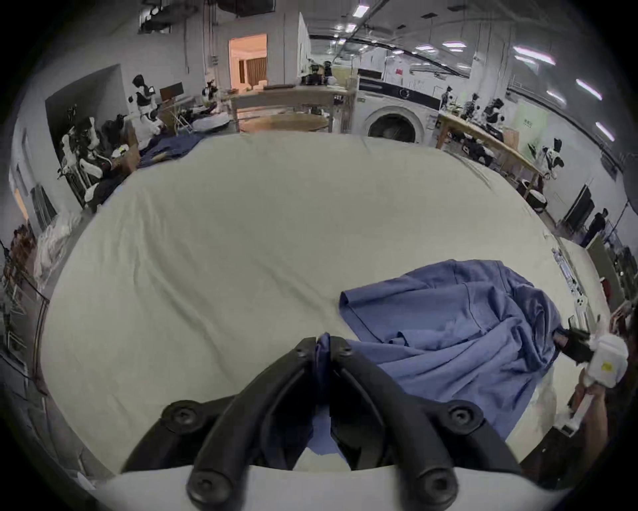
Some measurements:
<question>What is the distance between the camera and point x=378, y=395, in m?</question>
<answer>The camera is 0.055 meters from point x=378, y=395.</answer>
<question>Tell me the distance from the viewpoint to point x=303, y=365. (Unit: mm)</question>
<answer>I'd estimate 80 millimeters.</answer>
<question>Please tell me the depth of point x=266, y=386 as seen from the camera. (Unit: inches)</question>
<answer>About 2.4 inches.</answer>
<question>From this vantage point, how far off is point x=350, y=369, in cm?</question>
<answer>Maybe 7.4 centimeters.</answer>
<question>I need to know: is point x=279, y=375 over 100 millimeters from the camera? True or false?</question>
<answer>False</answer>
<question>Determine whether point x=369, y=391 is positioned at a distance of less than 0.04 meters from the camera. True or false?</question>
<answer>False</answer>
